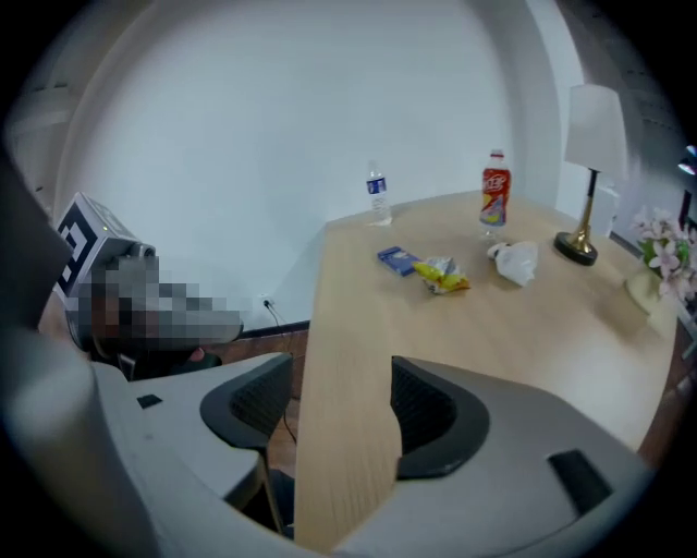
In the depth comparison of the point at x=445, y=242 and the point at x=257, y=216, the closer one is the point at x=445, y=242.
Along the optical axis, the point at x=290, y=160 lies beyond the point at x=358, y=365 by 16.3 in.
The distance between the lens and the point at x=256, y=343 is 47.4 in.
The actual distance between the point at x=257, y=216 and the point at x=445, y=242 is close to 32.2 in.
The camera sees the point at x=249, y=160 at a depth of 23.2 in.
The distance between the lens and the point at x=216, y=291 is 38.6 in.
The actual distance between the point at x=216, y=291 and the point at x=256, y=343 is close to 21.1 in.
